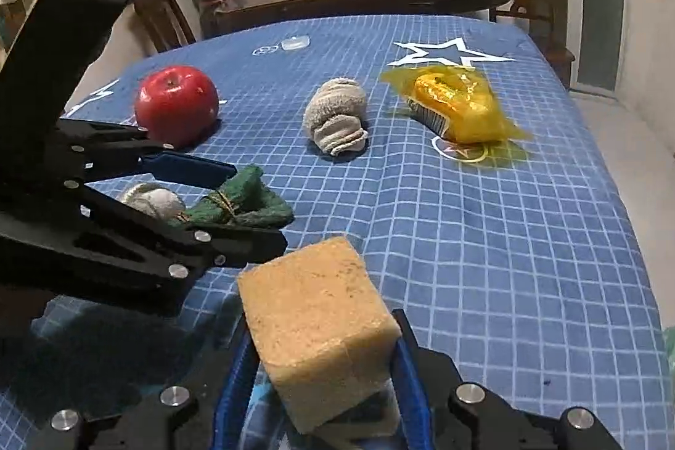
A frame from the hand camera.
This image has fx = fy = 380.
How wide should I open the fingers to get around the tan sponge block at (320, 319) (cm)? A rough figure will do. Answer in JSON.
Answer:
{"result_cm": 4}
Depth check: which is nearer the camera, the tan sponge block at (320, 319) or the blue checked tablecloth at (505, 257)? Answer in JSON.
Answer:
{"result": "tan sponge block"}
